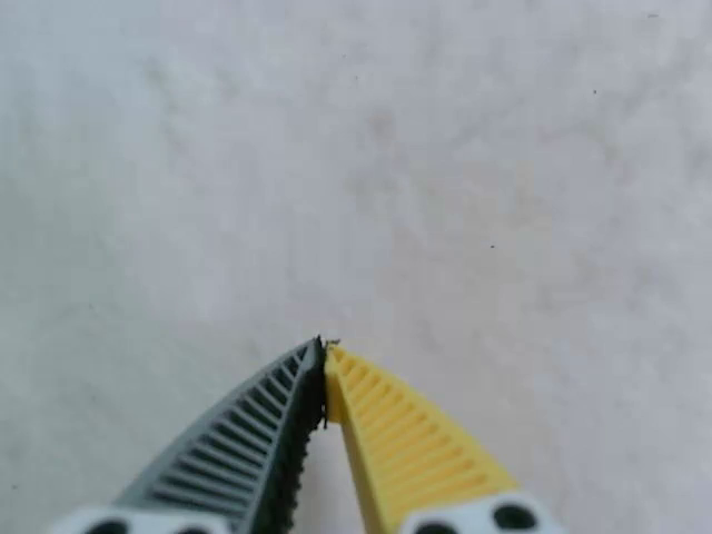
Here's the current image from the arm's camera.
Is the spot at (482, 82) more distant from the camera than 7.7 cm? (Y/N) Y
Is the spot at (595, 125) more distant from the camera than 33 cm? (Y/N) N
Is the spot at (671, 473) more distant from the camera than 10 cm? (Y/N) Y
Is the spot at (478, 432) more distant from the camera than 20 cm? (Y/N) N
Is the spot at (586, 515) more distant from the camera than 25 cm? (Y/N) N
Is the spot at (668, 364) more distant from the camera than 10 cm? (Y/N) Y
